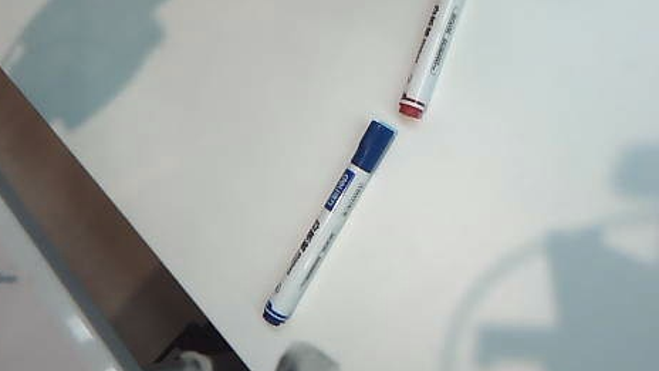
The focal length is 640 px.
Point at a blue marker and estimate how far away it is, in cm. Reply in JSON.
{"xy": [374, 145], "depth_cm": 40.5}
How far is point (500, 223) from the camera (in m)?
0.383
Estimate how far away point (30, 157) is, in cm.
151.0
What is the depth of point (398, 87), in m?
0.419
